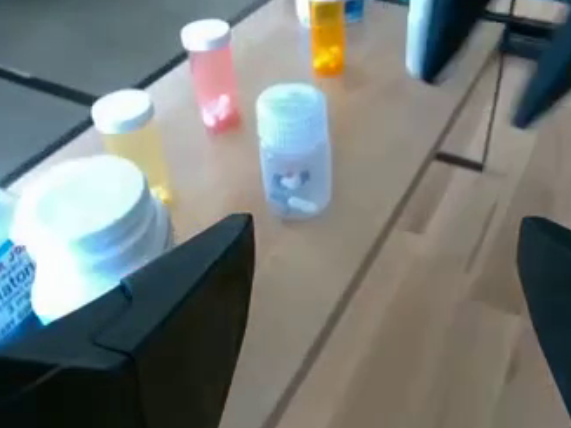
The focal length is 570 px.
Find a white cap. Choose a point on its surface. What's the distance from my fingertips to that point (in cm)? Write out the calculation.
Where the fingertips would meet: pixel (398, 244), depth ≈ 11.0 cm
White cap: pixel (124, 107), depth ≈ 25.4 cm
Ahead = object depth − fingertip depth = 25.4 − 11.0 = 14.4 cm
Right of the fingertips ≈ -11.0 cm
Down from the fingertips ≈ -3.7 cm
Distance = √(ahead² + right² + down²) = √(14.4² + (-11.0)² + (-3.7)²) = 18.5 cm
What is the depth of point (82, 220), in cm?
17.0
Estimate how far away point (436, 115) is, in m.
0.35
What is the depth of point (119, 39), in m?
2.64
